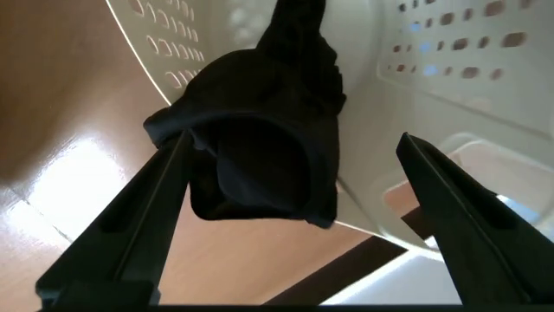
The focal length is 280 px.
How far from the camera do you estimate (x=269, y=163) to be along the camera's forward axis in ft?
0.775

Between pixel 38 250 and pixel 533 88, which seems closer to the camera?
pixel 533 88

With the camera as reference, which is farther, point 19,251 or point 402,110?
point 19,251

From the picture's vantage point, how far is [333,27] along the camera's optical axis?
494 mm

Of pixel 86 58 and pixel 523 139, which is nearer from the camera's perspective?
pixel 523 139

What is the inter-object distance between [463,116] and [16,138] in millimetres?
750

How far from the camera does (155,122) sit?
0.251 metres

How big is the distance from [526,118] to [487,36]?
0.384ft

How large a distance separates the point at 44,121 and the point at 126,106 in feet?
0.530

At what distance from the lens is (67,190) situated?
57.7 cm

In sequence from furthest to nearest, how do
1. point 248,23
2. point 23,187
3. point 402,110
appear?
point 23,187
point 248,23
point 402,110

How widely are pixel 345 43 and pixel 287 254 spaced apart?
1.521ft

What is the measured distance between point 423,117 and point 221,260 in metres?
0.516

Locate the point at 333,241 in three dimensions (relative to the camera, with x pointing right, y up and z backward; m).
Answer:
(0.132, -0.196, -0.652)

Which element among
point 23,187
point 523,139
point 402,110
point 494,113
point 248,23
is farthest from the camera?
point 23,187

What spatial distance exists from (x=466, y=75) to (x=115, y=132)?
589 mm

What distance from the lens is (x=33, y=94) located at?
1.715 ft

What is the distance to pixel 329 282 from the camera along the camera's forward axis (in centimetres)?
62.6

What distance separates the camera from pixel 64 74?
51.9cm

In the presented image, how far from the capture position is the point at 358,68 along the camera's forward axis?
510 millimetres

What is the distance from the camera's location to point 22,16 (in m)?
0.490

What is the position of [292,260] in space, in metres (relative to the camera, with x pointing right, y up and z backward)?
(0.037, -0.243, -0.659)

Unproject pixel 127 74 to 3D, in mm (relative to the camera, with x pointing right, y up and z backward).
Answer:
(-279, 153, -525)
